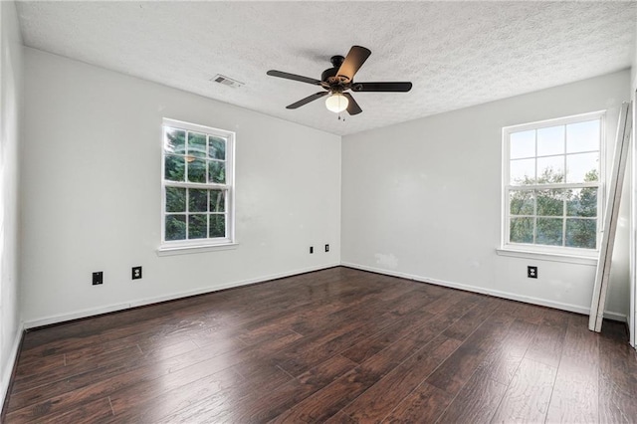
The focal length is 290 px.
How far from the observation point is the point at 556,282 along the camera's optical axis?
3.16 meters

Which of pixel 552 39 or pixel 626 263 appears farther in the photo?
pixel 626 263

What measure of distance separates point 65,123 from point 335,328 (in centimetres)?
311

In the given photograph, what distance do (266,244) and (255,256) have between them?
0.25 m

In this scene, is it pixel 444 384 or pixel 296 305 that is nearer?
pixel 444 384

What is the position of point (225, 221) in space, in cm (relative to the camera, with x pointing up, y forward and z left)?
(-13, 393, 126)

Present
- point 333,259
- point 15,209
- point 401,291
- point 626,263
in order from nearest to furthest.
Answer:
point 15,209 < point 626,263 < point 401,291 < point 333,259

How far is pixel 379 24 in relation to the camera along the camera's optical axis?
2.13 m

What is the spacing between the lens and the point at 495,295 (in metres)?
3.59

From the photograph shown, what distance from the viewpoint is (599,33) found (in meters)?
2.22

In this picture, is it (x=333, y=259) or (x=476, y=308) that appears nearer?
(x=476, y=308)

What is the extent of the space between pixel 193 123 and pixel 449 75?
2.90 meters

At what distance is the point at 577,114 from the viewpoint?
10.0 ft

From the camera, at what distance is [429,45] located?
2.39 metres

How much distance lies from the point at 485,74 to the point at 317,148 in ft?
8.92

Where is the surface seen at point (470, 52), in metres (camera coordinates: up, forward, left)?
(1.38, 2.50, -1.31)

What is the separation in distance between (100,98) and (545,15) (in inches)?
151

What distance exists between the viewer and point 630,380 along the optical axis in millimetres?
1847

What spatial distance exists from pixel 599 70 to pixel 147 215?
4.80 meters

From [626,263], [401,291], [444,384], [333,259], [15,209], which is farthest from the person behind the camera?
[333,259]

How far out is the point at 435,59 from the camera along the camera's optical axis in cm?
262

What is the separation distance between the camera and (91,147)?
281cm

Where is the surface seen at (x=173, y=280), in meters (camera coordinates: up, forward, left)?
(-0.79, 3.37, 1.69)
